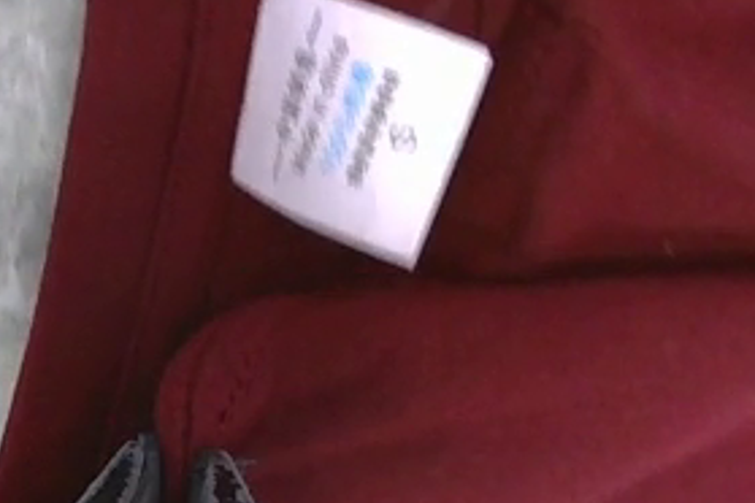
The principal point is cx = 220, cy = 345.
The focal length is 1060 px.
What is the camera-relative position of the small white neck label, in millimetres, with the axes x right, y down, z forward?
19, -33, 141
